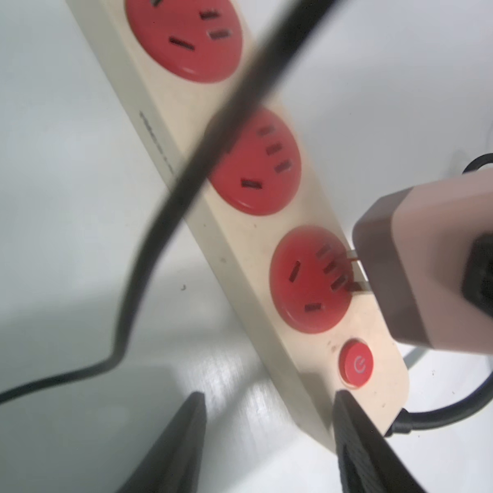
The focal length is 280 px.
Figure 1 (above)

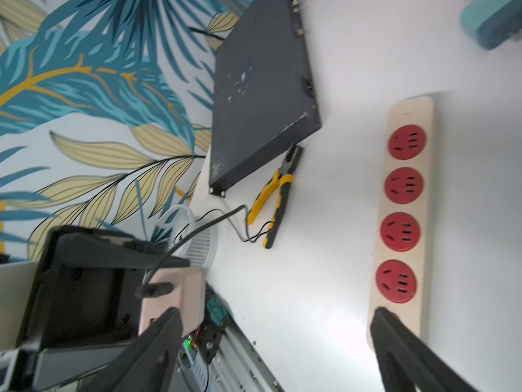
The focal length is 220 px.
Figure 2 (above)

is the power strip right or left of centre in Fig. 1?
Left
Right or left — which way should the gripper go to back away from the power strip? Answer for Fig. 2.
Left
